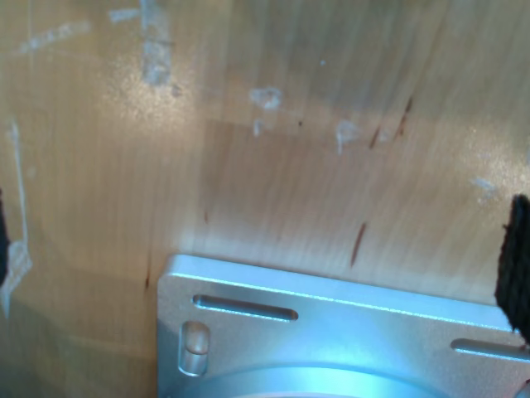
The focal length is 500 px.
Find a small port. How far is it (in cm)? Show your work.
Pixel: (221, 304)
Edges: (192, 300), (298, 316)
Span in the image = sqrt((298 - 192)**2 + (316 - 300)**2) = 107 px
Actual span ~ 3.3 cm
Depth = focal length * actual span / span in the image = 500 * 3.3 / 107 = 15.4 cm
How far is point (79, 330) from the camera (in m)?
0.181
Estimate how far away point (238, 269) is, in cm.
15.1
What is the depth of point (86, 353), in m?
0.190
